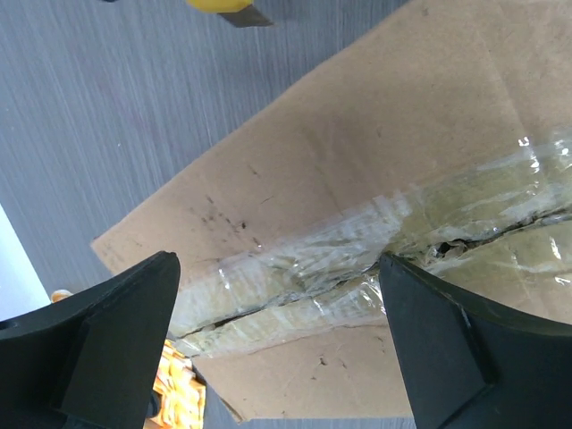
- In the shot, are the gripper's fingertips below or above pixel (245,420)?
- Above
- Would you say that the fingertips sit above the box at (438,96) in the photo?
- No
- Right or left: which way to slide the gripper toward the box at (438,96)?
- Right
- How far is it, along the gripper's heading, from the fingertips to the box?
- 0.014 m
